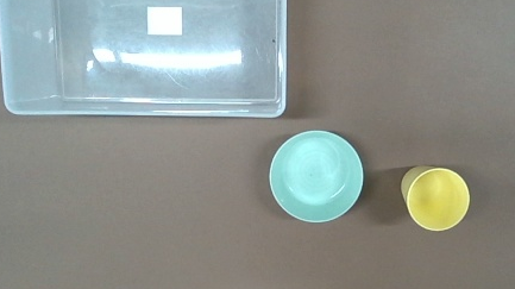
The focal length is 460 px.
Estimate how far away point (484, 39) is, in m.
0.61
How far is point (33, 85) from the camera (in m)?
0.56
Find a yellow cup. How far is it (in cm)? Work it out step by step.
Position in the image: (437, 195)
Edge pixels: (435, 168), (435, 230)
Span in the image = 230 - 168 = 62 px
True span ≈ 7.6 cm
Distance = focal length × true span / span in the image = 460 × 7.6 / 62 = 56.4 cm
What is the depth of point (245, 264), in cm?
64.7
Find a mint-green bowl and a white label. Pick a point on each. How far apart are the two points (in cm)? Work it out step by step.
Mint-green bowl: at (318, 171), depth ≈ 63.0 cm
White label: at (164, 18), depth ≈ 59.9 cm
Gap in the image plane ≈ 28.4 cm
Depth gap = 63.0 - 59.9 = 3.1 cm
Straight-line distance = √(gap in the image plane² + depth gap²) = √(28.4² + 3.1²) = 28.6 cm
